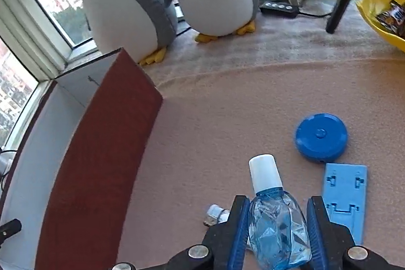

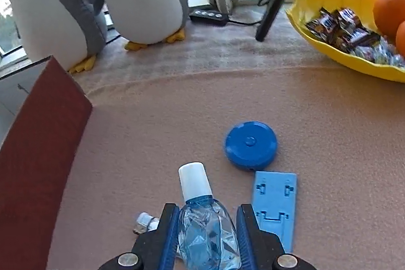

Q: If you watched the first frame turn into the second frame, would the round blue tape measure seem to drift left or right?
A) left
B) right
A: A) left
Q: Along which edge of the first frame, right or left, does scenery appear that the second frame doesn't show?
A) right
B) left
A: B) left
